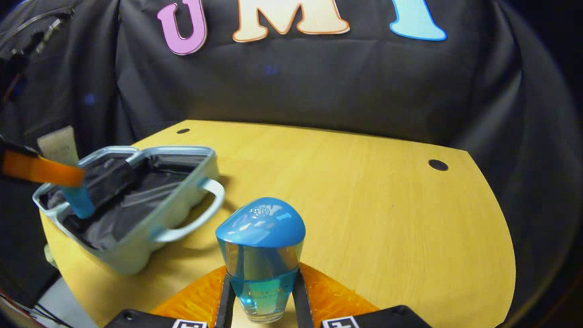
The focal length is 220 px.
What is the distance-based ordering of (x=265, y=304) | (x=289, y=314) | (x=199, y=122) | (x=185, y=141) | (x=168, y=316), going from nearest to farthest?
1. (x=168, y=316)
2. (x=265, y=304)
3. (x=289, y=314)
4. (x=185, y=141)
5. (x=199, y=122)

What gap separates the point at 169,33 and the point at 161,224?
2.885ft

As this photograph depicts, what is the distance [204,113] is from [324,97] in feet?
1.630

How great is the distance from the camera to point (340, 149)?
56.9 cm

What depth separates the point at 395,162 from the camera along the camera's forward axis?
19.70 inches

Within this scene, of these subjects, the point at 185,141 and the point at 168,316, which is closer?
the point at 168,316

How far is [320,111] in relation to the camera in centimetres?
68.0

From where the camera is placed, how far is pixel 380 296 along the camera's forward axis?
0.206 m

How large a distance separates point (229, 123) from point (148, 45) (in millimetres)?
619

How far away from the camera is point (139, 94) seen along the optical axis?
0.861 meters

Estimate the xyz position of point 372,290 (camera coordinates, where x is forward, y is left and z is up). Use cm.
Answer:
(21.7, -11.0, -17.9)

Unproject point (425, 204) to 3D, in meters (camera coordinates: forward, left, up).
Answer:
(0.357, -0.266, -0.084)

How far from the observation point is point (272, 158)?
21.02 inches

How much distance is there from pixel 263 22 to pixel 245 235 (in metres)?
0.732

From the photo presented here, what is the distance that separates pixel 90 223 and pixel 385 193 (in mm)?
595

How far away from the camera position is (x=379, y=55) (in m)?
0.526

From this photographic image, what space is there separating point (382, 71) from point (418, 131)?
23.8cm

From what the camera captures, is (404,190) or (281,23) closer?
(404,190)

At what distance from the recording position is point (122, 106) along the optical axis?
868 mm

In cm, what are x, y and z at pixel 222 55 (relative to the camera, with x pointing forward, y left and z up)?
(65.6, 23.1, 44.6)

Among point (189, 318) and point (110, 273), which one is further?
point (110, 273)

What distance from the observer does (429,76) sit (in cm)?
50.0

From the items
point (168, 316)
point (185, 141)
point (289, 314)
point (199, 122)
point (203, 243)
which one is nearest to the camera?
point (168, 316)
